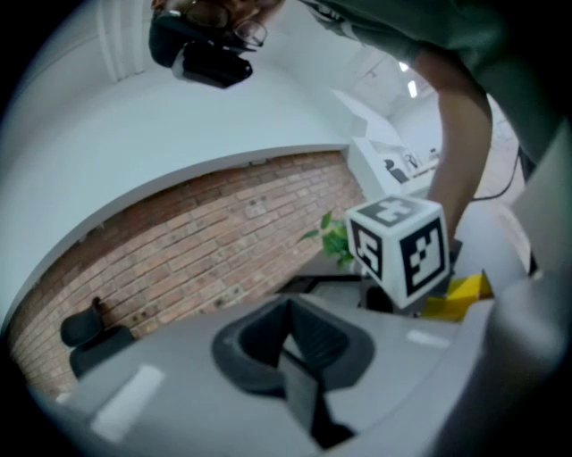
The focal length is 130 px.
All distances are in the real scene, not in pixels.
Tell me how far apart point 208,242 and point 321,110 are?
1.368 metres

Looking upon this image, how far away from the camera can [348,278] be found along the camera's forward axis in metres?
0.277

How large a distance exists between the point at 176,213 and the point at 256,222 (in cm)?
35.9

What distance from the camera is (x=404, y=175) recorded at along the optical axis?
151.7 centimetres

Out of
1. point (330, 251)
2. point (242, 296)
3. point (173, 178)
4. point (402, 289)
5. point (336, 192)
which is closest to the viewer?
point (402, 289)

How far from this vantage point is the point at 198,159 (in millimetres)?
429

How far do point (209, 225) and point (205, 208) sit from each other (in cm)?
8.0

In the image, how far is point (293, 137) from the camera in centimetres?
69.4

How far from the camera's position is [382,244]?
0.082 m

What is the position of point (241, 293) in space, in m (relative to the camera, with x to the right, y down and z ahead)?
(-0.194, 0.278, 0.536)

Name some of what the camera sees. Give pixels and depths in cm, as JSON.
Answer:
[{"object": "brick wall", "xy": [206, 240], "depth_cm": 51.9}]

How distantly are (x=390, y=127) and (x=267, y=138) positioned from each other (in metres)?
4.334

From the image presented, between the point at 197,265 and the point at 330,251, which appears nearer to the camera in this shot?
the point at 330,251

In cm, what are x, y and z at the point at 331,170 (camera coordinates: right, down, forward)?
(35.4, -47.5, 99.3)

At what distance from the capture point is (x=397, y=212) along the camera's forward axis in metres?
0.086

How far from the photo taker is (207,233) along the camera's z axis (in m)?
0.526

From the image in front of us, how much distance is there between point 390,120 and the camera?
3165mm

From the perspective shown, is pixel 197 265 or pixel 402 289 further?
pixel 197 265
